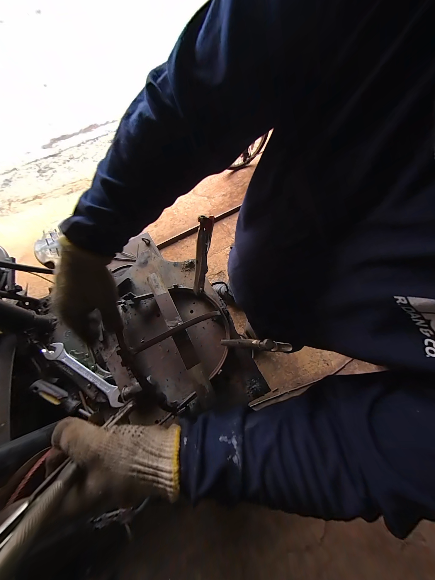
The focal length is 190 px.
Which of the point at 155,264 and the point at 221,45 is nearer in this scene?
the point at 221,45

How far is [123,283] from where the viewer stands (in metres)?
0.448

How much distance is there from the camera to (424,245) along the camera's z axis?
0.127 metres

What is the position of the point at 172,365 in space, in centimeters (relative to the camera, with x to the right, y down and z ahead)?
(-9.6, 16.1, 40.5)

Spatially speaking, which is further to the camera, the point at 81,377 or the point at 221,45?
the point at 81,377

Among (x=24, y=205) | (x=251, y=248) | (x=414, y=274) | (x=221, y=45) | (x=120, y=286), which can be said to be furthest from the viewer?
(x=24, y=205)

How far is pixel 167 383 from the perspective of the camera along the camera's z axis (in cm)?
39.5

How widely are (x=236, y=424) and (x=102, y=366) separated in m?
0.344

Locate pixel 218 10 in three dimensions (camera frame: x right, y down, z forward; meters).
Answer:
(0.001, -0.236, 0.160)

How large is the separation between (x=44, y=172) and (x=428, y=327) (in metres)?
2.977

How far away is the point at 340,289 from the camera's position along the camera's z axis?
0.201 meters

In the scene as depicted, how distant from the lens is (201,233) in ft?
1.021

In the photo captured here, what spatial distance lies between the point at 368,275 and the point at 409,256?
0.033 meters

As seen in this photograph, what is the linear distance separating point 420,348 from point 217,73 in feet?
0.948

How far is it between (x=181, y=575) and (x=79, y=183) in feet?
9.655

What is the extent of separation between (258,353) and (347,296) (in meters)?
1.035

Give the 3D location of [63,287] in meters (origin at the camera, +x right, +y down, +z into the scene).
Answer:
(-0.208, -0.003, 0.255)

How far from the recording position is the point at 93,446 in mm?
184

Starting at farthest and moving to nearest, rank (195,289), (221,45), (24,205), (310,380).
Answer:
(24,205) > (310,380) > (195,289) > (221,45)

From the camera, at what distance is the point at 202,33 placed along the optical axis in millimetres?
170

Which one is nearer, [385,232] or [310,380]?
[385,232]

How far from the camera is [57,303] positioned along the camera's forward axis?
0.261 meters

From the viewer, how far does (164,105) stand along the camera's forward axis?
200mm
